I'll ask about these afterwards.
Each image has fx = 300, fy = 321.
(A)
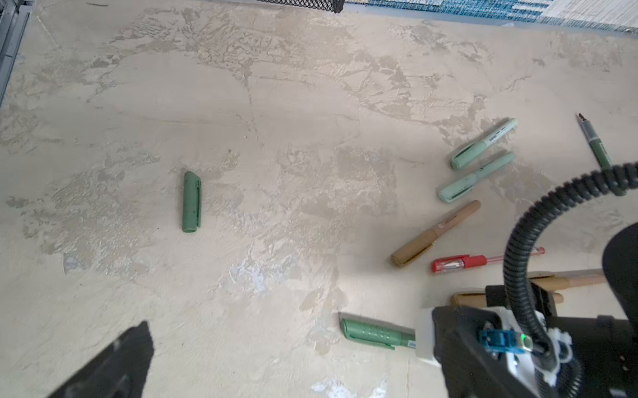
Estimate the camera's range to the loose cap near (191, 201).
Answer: 29.2 centimeters
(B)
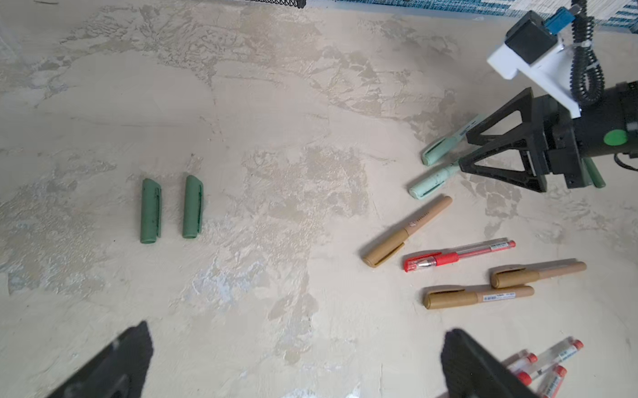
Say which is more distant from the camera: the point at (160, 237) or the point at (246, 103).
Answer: the point at (246, 103)
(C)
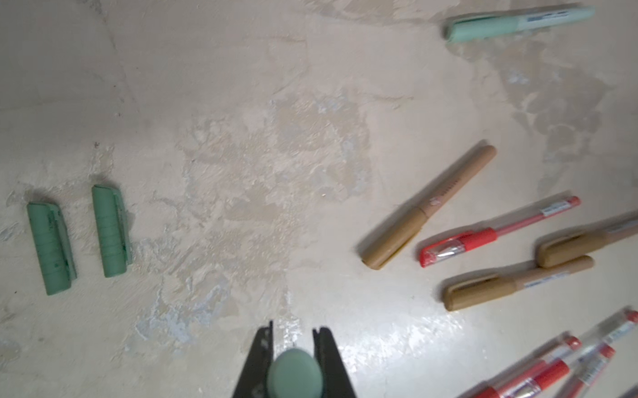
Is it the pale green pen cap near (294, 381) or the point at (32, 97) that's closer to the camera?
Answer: the pale green pen cap near (294, 381)
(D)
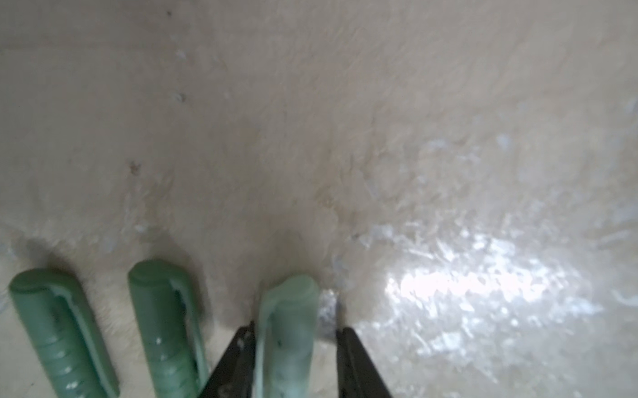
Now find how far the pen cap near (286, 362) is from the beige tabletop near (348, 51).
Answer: 7.9 centimeters
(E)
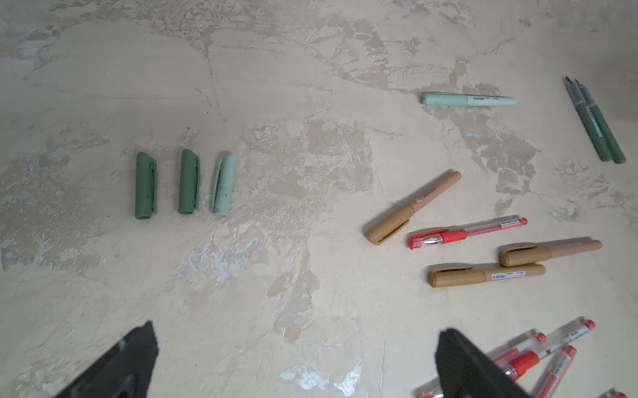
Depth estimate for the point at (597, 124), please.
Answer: 44.0 centimeters
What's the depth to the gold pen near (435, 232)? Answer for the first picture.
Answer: 35.1 centimeters
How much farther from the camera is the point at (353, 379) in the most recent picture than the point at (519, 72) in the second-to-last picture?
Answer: 20.8 centimeters
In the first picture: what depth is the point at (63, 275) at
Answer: 25.6 centimeters
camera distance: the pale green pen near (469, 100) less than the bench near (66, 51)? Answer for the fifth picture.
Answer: no
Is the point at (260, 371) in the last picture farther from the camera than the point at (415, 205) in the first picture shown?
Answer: no
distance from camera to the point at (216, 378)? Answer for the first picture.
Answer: 26.6 centimeters
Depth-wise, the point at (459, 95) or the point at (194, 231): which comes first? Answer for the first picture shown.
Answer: the point at (194, 231)
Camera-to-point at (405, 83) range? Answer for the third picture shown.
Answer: 24.4 centimeters
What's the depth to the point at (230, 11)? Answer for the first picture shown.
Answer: 39.4 centimeters
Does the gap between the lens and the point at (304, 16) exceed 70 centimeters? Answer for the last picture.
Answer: no
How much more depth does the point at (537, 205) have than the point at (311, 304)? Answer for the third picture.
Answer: 3.9 centimeters
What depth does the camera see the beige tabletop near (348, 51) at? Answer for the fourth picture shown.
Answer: 7.1 centimeters
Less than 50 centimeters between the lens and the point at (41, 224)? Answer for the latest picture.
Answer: yes
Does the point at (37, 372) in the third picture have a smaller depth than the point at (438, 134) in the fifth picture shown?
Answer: yes
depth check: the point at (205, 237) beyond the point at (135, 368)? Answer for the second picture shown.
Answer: yes
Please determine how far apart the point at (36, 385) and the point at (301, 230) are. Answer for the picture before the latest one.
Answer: 12.7 centimeters
